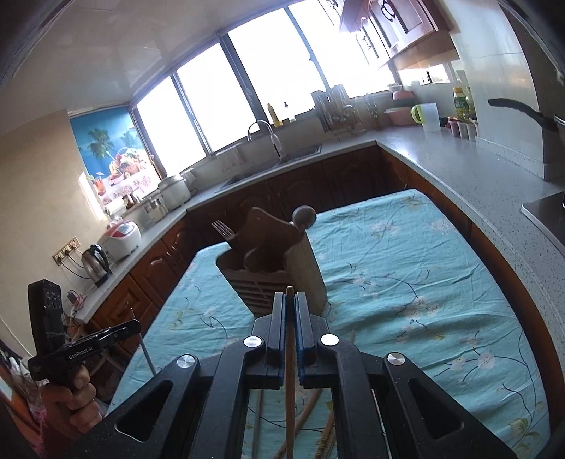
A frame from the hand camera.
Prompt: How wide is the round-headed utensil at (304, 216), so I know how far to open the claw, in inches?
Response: I'd put it at 1.3 in.

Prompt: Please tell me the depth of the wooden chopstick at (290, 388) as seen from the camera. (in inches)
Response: About 3.8 in.

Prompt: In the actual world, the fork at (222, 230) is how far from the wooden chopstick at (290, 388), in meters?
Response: Estimated: 0.315 m.

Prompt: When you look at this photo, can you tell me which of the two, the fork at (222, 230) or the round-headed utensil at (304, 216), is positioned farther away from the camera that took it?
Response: The fork is the farther one.

